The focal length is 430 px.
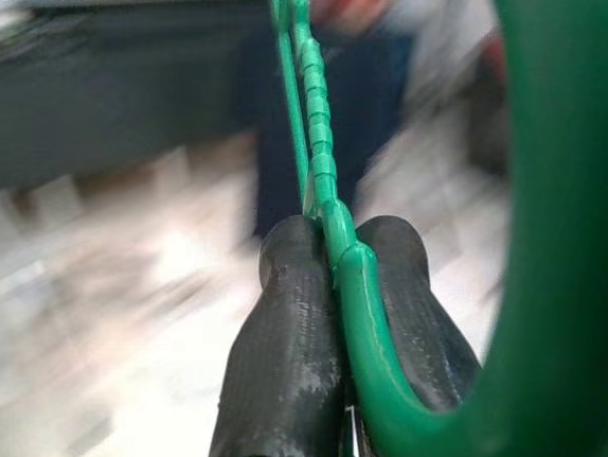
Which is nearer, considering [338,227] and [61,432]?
[338,227]

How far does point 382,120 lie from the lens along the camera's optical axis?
35.75 inches

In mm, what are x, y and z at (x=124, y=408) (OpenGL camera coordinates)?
(-388, -389, -917)

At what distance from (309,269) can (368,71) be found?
0.869 metres

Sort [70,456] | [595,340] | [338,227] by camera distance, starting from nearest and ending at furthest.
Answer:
[595,340]
[338,227]
[70,456]

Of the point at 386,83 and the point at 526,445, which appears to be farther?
the point at 386,83

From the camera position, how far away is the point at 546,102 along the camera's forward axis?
2.24 inches

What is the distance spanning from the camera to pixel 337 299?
7.1 cm

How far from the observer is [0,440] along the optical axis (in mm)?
862

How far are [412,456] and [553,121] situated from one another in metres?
0.052

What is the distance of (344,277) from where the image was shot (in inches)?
2.82

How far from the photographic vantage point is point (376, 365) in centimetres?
6.0

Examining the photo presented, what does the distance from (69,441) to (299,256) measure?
1.009m

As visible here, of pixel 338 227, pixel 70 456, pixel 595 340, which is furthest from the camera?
pixel 70 456

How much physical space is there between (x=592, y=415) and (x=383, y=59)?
89.2 centimetres

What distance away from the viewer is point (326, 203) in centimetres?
9.7

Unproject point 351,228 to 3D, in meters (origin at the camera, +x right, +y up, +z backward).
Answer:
(0.010, 0.000, -0.089)

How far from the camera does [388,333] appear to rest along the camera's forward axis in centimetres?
6.2

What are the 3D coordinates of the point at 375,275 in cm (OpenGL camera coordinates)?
(1.2, -0.8, -7.1)

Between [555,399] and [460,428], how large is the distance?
0.57 inches

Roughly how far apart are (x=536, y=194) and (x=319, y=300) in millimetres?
35

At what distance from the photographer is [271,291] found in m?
0.073

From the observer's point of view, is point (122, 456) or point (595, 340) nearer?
point (595, 340)
